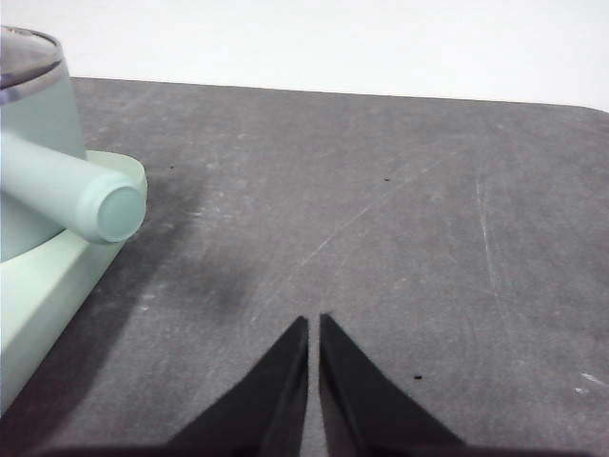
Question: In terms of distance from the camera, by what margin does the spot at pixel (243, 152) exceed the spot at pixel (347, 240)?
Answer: 12.9 cm

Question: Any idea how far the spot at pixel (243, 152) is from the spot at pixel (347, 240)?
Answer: 19.4 cm

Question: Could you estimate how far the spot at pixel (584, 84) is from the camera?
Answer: 67.7 cm

